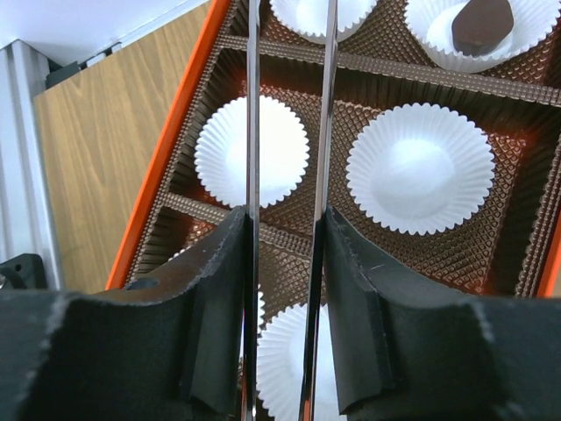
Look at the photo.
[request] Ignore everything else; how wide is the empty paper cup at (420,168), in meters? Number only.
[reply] 0.073
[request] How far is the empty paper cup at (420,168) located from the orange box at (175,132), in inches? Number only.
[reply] 5.5
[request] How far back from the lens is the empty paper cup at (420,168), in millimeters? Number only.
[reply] 180
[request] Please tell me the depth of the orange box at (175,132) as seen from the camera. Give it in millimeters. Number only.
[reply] 201
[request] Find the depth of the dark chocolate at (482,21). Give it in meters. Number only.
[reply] 0.193
